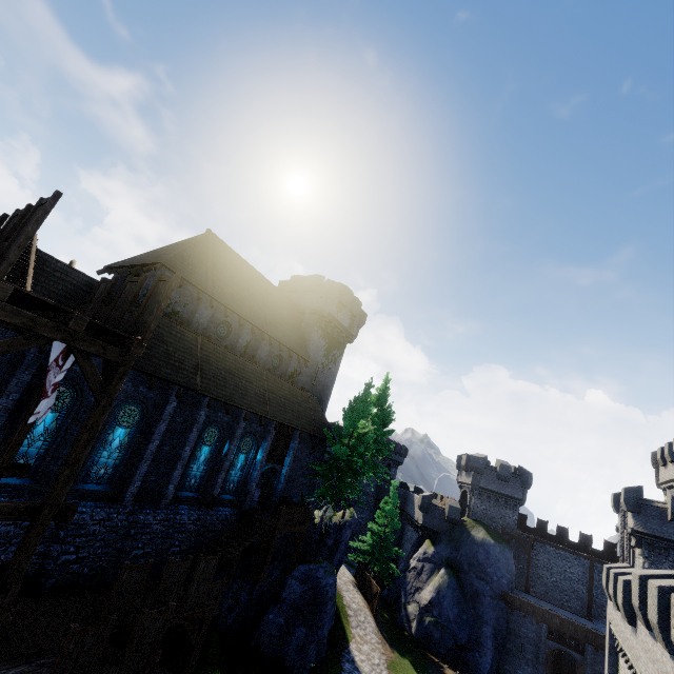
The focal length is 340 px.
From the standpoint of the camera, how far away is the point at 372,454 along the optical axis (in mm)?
31781

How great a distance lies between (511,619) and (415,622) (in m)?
8.44

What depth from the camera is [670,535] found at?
2545cm

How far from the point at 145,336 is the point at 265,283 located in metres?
21.4

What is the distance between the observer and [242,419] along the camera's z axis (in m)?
20.9

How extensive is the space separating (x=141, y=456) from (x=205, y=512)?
5.63 m

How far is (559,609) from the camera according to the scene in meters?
31.0

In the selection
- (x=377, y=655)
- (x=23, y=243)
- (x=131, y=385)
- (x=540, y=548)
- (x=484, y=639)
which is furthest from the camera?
(x=540, y=548)

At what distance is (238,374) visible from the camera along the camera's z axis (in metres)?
21.9

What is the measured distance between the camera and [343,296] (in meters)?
33.8

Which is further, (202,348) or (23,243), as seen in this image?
(202,348)

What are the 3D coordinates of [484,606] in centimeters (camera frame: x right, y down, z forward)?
(1340, 2436, 3052)

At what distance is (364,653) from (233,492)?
16372mm

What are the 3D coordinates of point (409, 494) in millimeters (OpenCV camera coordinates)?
(10389, 22673, 48531)

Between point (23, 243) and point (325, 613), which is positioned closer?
point (23, 243)

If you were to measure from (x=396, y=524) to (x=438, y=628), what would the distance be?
9114 millimetres

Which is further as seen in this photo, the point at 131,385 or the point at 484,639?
the point at 484,639

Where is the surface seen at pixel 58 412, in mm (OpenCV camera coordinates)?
(-11236, 3037, 13594)

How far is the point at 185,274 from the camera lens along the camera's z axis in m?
20.4

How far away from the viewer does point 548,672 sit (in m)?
27.3

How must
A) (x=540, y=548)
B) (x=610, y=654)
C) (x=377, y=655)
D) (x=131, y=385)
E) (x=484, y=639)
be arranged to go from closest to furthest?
(x=131, y=385), (x=610, y=654), (x=377, y=655), (x=484, y=639), (x=540, y=548)

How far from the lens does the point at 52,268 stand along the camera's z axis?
1402cm

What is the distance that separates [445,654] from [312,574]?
17110mm
